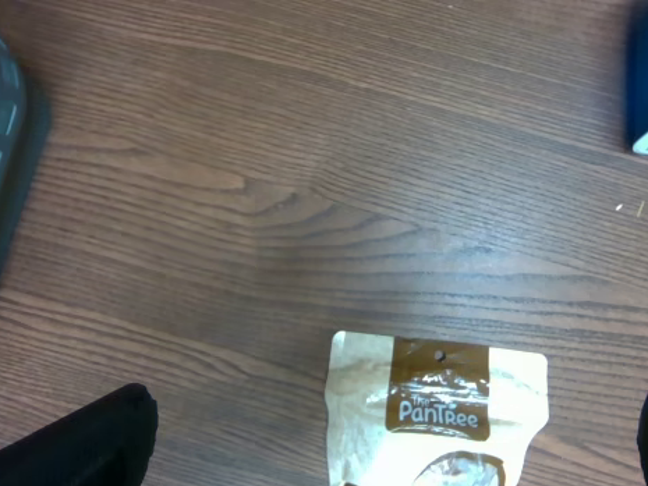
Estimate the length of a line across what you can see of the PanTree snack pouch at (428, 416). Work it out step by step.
True size ≈ 15.7 cm
Edges: (329, 416), (548, 416)
Size in the image = 548 − 329 = 219 px
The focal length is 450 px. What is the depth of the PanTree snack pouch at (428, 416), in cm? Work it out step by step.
Distance = focal length × true size ÷ size in the image = 450 × 15.7 ÷ 219 = 32.3 cm
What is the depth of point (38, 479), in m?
0.063
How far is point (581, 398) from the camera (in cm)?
33.0
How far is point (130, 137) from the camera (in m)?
0.332
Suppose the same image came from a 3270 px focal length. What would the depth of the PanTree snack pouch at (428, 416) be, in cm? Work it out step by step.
Distance = focal length × true size ÷ size in the image = 3270 × 15.7 ÷ 219 = 234.4 cm
